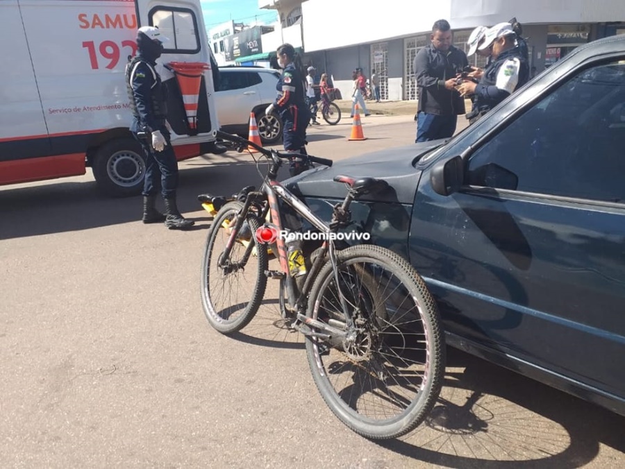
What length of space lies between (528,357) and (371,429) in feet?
2.48

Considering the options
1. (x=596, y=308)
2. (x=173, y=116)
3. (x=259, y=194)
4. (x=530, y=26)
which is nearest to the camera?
(x=596, y=308)

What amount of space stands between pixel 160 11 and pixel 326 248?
573cm

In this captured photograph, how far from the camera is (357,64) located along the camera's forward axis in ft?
96.6

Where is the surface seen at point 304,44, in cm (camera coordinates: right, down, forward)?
(-51, -1223, 3284)

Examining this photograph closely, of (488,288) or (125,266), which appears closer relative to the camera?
(488,288)

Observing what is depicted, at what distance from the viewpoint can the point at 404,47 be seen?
2547cm

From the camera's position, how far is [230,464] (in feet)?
7.49

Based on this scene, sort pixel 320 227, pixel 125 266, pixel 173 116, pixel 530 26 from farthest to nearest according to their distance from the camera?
pixel 530 26 → pixel 173 116 → pixel 125 266 → pixel 320 227

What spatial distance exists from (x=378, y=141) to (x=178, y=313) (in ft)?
29.1

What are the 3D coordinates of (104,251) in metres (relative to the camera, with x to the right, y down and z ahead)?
(-2.09, 0.17, 5.11)

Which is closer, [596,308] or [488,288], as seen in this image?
[596,308]

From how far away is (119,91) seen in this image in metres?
6.76

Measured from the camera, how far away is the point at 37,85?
6305mm

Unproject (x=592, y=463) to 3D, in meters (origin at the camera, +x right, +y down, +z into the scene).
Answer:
(1.20, 0.99, 2.19)

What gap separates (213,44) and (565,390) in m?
54.1

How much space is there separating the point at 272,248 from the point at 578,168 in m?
1.77

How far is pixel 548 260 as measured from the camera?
199 centimetres

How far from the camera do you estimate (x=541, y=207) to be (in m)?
2.03

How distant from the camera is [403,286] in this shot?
7.89 feet

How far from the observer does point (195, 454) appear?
7.72ft

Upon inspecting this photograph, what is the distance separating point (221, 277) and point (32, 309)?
1512 mm

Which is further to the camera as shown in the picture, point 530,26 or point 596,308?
point 530,26
